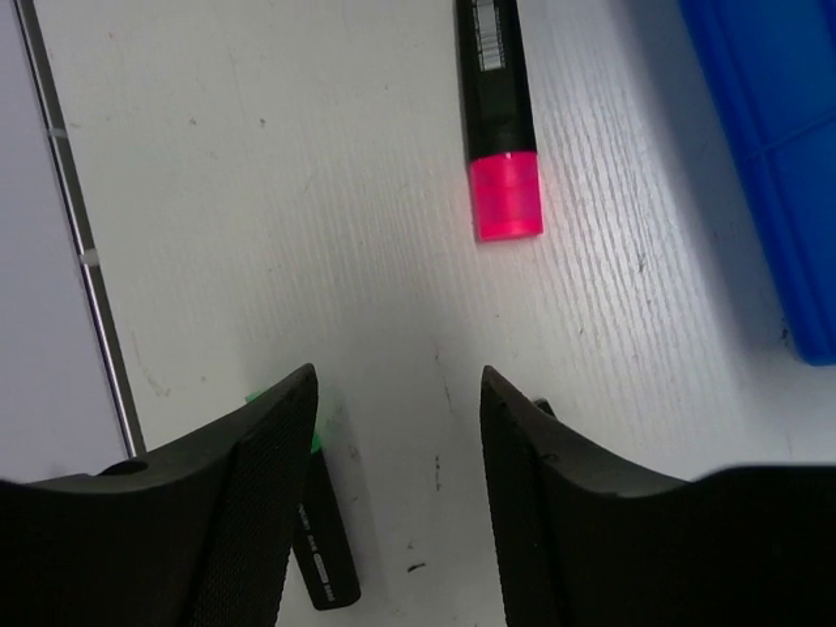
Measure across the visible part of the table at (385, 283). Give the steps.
Real span ≈ 28.8 cm
Endpoints: (123, 350), (742, 194)
Apparent span = sqrt((742 - 123)^2 + (350 - 194)^2) = 638 px
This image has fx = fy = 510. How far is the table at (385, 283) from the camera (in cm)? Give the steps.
Distance from the camera = focal length * real span / apparent span = 510 * 28.8 / 638 = 23.0 cm
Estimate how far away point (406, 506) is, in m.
0.234
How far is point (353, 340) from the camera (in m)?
0.232
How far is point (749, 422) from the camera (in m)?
0.207
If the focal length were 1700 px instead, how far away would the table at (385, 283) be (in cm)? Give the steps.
Distance from the camera = focal length * real span / apparent span = 1700 * 28.8 / 638 = 76.7 cm
